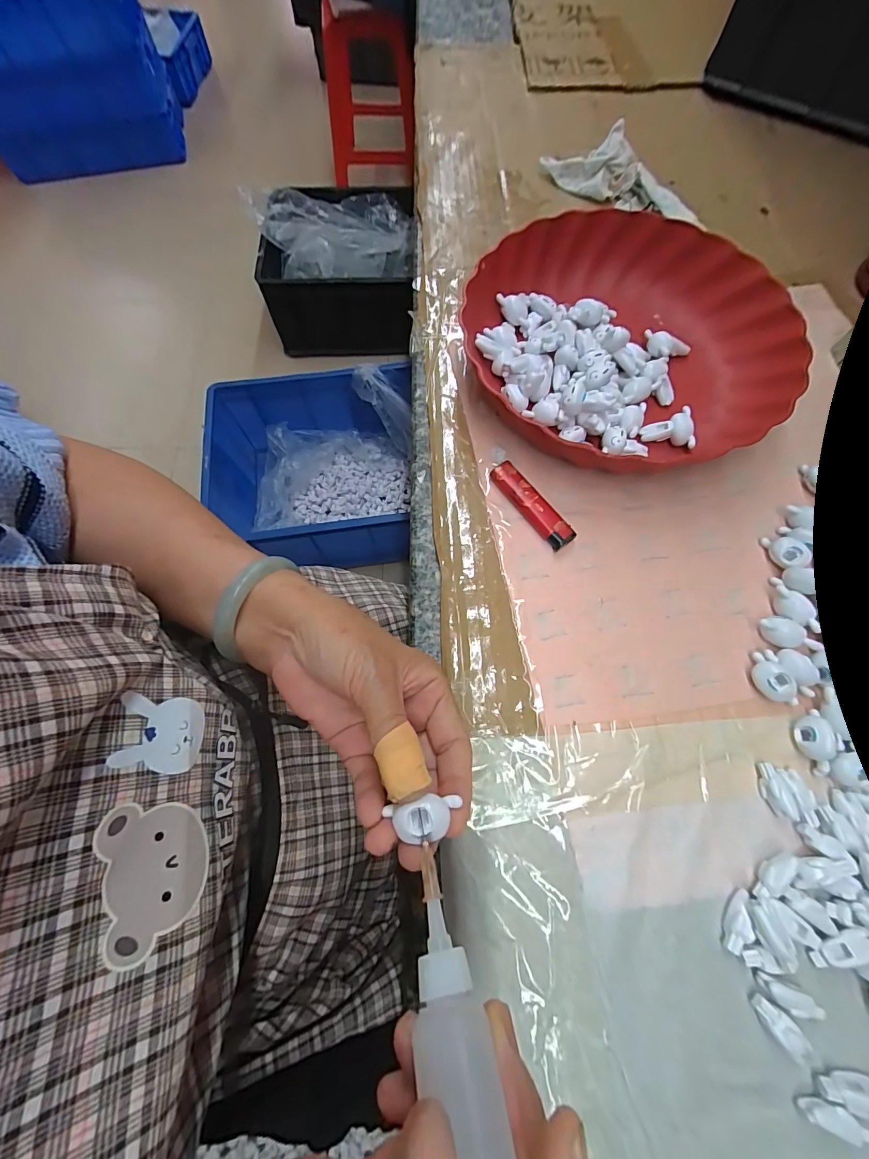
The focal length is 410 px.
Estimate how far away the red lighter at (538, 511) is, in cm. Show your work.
Opposite edges: (494, 466), (568, 544)
Actual size ≈ 7.7 cm
Size in pixels = √((568 − 494)² + (544 − 466)²) = 108 px
Depth = focal length × actual size / size in pixels = 410 × 7.7 / 108 = 29.2 cm
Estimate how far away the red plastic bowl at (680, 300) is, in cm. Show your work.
Opposite edges: (463, 344), (811, 346)
Actual size ≈ 27.5 cm
Size in pixels = √((811 − 463)² + (346 − 344)²) = 348 px
Depth = focal length × actual size / size in pixels = 410 × 27.5 / 348 = 32.4 cm
